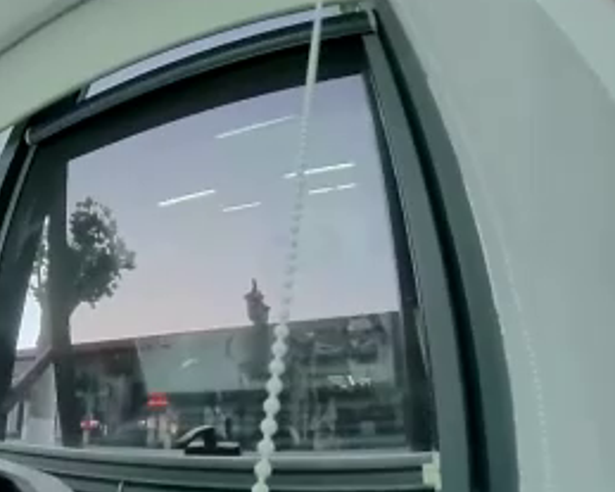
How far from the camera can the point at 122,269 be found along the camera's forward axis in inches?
22.46

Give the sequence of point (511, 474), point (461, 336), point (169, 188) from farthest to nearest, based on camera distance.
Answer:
point (169, 188), point (461, 336), point (511, 474)

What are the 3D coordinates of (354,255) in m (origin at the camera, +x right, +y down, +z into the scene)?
(0.065, 0.012, 0.501)

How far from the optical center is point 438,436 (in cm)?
33.1

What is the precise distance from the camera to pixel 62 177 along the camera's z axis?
2.353 ft

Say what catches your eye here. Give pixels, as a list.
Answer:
- white bead chain [279, 341]

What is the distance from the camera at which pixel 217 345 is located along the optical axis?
474 mm

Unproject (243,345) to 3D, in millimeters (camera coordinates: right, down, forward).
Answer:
(-86, 134, 467)

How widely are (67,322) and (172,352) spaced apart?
239 millimetres

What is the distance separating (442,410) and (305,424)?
0.539 feet

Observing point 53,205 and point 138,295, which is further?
point 53,205

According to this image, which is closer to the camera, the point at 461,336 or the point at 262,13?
the point at 461,336

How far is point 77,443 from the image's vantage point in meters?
0.425

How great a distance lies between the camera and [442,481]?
0.996 ft

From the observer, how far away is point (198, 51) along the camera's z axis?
73.1 centimetres

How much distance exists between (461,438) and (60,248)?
0.753 metres

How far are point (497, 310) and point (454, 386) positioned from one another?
9.1cm

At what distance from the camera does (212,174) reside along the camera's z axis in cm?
63.1
